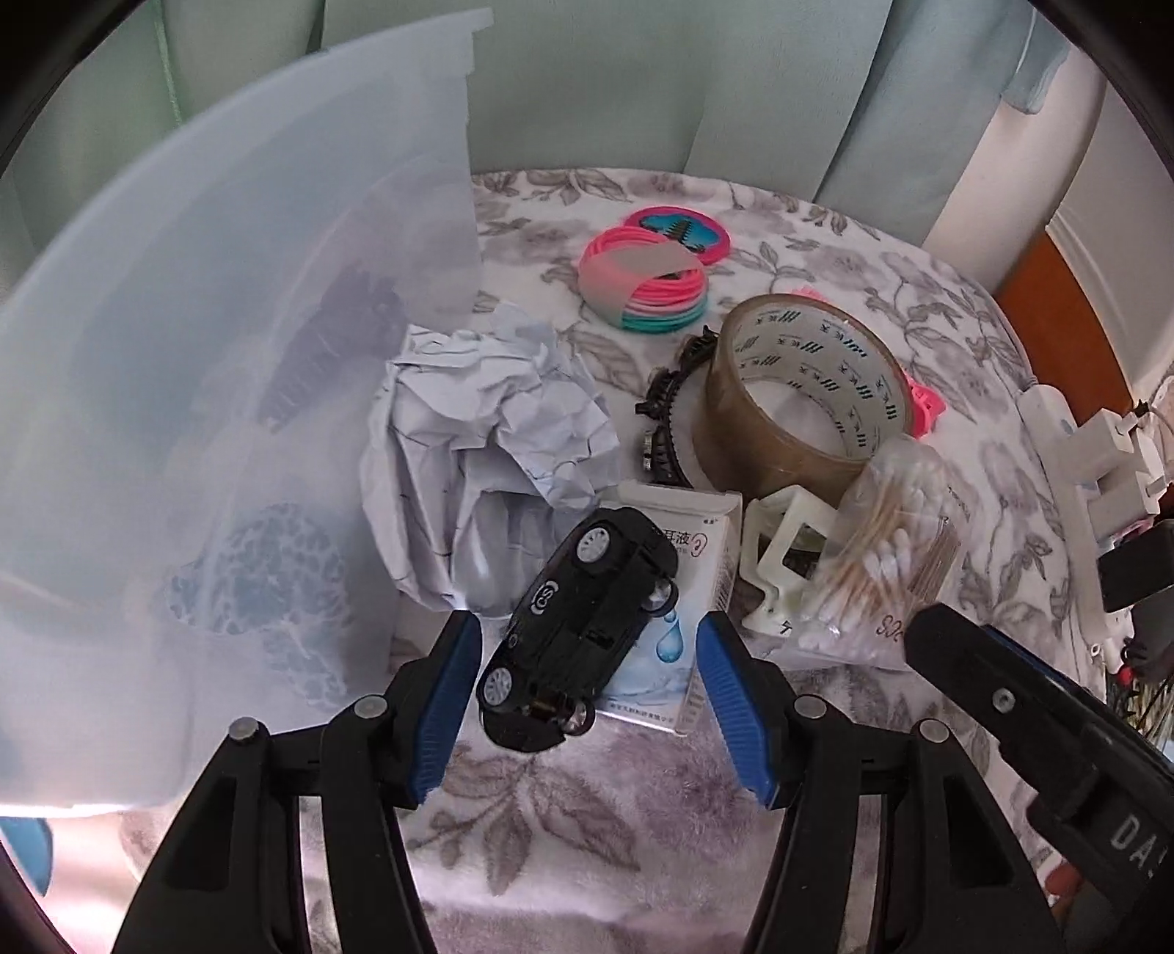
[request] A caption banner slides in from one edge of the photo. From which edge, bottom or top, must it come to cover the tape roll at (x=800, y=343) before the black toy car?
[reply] top
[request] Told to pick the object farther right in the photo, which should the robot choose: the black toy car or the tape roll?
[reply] the tape roll
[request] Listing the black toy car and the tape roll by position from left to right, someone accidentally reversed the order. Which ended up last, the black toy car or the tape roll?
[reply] the black toy car
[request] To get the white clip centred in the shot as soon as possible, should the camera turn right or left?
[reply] right
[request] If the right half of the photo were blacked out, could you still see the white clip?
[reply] no
